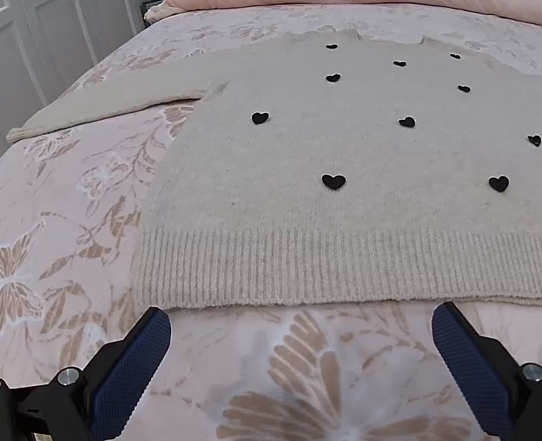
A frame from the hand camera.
Measure how far the beige sweater seen at 384,187 and the spot at pixel 172,216 are from each other.
18.1 centimetres.
Give me the depth of the spot at pixel 279,130.
32.6 centimetres.
Do you see a pink floral bed anywhere? Yes or no?
Yes.
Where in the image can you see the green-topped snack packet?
Green-topped snack packet not visible.
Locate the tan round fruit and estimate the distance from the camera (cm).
Not in this picture.
